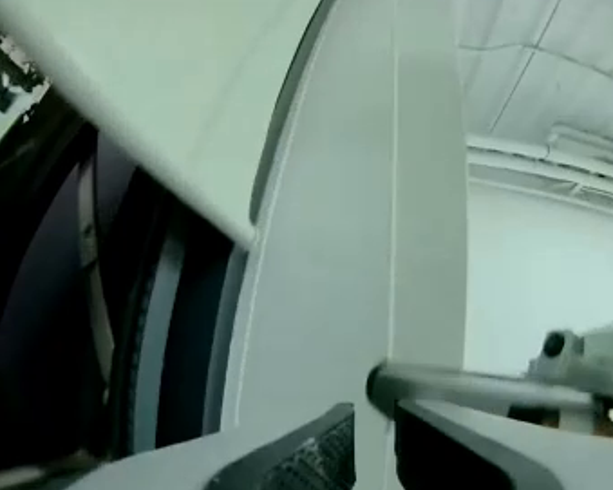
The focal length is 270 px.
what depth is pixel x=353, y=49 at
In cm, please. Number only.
38

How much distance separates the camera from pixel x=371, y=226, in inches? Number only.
11

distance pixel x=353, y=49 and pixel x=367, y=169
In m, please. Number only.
0.24

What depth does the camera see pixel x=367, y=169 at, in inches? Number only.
12

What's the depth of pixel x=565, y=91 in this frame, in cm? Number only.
112

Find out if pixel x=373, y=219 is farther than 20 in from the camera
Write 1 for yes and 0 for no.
0

